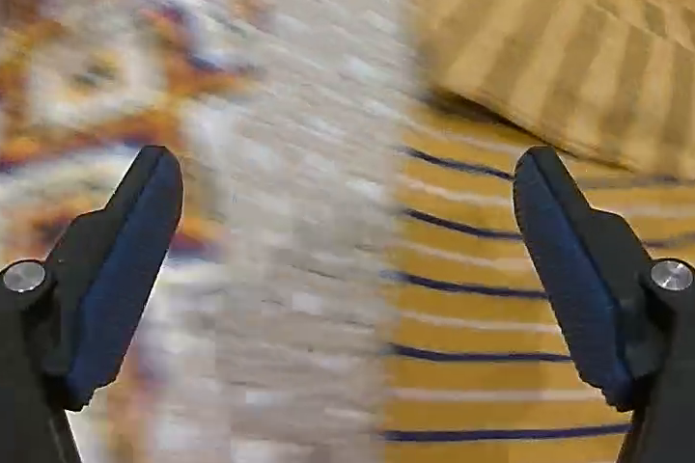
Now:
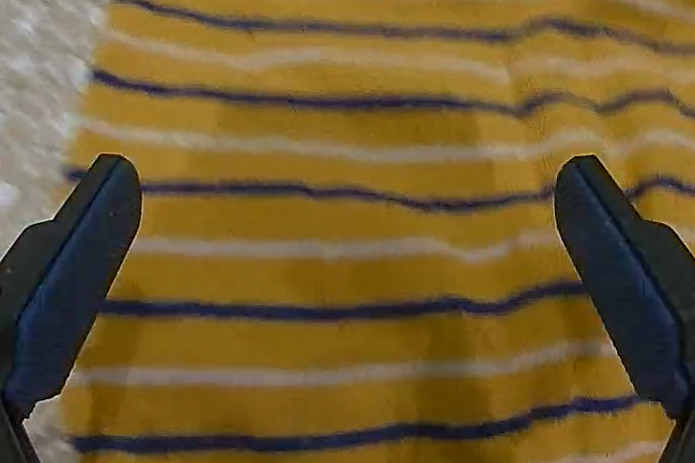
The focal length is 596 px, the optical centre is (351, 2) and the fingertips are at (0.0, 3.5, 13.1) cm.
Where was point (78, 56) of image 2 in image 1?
[381, 258]
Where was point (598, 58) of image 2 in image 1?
out of view
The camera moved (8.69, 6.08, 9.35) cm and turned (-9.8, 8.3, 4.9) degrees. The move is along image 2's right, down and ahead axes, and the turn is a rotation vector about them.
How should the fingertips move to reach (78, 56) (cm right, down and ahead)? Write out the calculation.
In image 1: (381, 258)
Lens distortion: too large to triangulate
Estimated depth ≈ 22.1 cm
Right of the camera ≈ -11.0 cm
Down from the camera ≈ 2.2 cm
From the fingertips = (right, down, depth) − fingertips = (-11.0, 2.2, 22.1) − (0.0, 3.5, 13.1) = (-11.0, -1.3, 9.0) cm
Would closing now pinch that exact spot? no
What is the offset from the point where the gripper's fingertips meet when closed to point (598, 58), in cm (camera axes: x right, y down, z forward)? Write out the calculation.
In image 1: out of view, so can't triangulate
Estimated depth ≈ 24.3 cm
Right of the camera ≈ 10.8 cm
Down from the camera ≈ 2.4 cm
From the fingertips = (right, down, depth) − fingertips = (10.8, 2.4, 24.3) − (0.0, 3.5, 13.1) = (10.8, -1.1, 11.2) cm
Would closing now pinch that exact spot? no
